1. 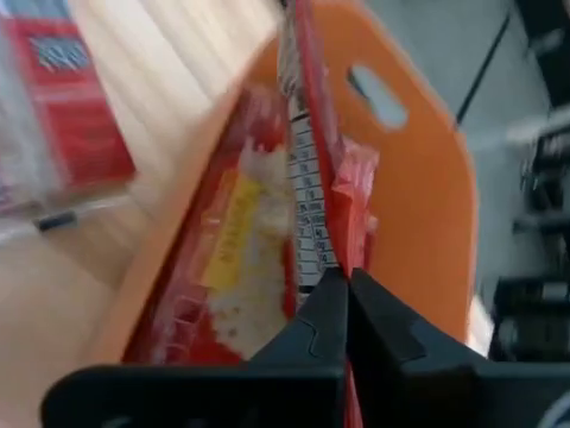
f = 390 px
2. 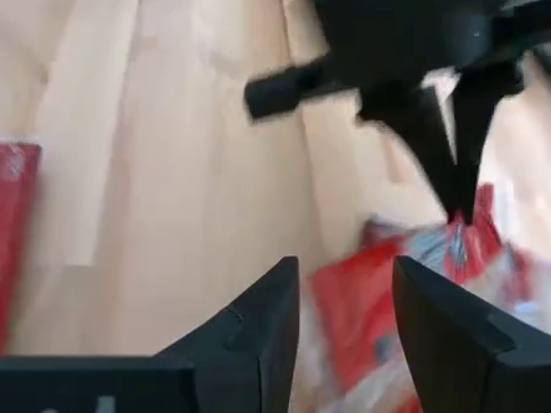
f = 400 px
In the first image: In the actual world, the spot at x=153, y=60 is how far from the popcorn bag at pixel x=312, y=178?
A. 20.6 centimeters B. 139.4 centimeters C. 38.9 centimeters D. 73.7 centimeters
A
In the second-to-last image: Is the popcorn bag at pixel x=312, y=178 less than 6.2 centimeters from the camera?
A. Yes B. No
B
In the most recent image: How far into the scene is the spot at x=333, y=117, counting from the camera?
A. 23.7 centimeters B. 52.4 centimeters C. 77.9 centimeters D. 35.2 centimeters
D
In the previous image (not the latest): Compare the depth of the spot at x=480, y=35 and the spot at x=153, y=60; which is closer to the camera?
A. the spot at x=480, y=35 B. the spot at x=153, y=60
B
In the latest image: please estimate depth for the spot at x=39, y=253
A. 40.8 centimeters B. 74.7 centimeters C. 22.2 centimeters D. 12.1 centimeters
C
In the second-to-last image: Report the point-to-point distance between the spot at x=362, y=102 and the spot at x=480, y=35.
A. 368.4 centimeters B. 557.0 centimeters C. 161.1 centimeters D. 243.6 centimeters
A
